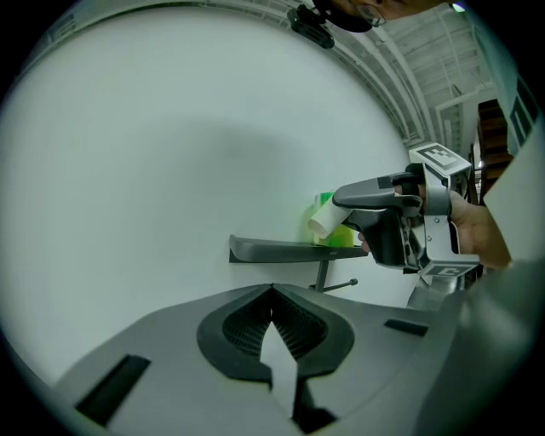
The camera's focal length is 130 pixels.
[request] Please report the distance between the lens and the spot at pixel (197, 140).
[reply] about 18.6 cm
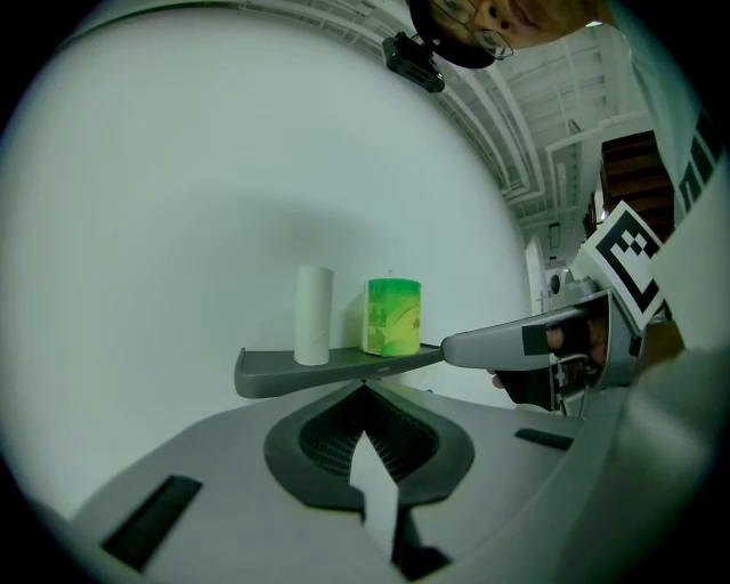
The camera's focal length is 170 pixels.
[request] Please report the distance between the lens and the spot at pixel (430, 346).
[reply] about 28.1 cm
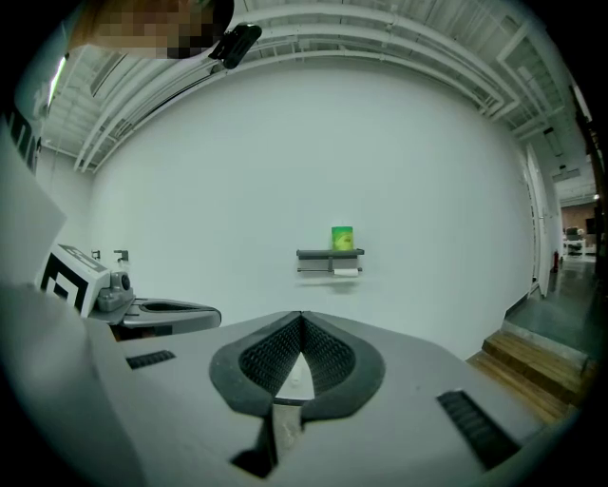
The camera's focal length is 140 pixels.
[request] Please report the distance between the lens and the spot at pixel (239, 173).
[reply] about 70.3 cm
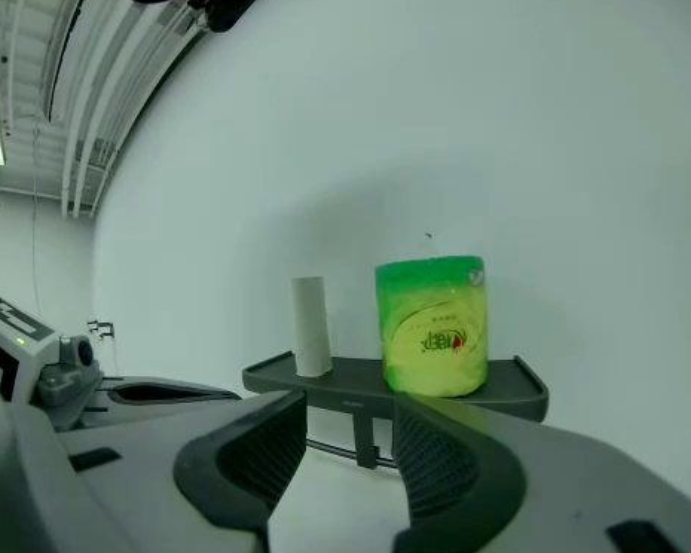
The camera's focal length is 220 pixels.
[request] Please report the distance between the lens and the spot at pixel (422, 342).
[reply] about 14.5 cm
